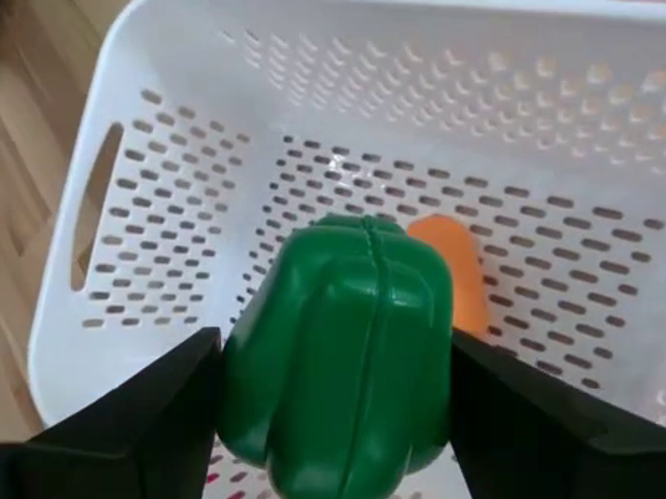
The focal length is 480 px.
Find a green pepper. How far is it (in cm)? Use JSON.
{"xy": [341, 358], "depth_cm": 8.1}
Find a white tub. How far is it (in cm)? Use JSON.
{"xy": [632, 134], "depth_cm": 12.7}
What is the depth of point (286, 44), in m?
0.15
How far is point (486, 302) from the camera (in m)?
0.17
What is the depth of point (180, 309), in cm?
21.9
